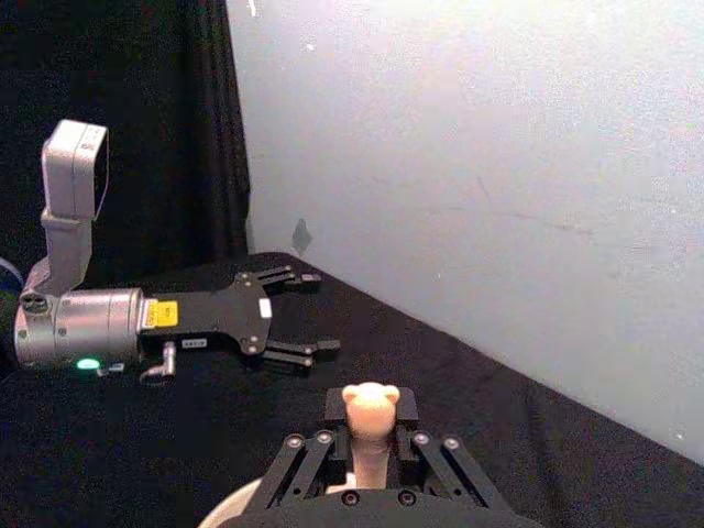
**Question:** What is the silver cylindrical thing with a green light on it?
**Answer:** It is the end of another robot arm, with a black two-fingered gripper attached.

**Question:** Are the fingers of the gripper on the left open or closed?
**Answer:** open

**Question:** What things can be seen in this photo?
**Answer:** A silver and black robot arm with a gripper, another black gripper at the bottom, a pale bear-head-shaped object, part of a pale rounded object, black cloth and a light grey wall.

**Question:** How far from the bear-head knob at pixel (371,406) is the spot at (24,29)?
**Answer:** 90.1 centimetres

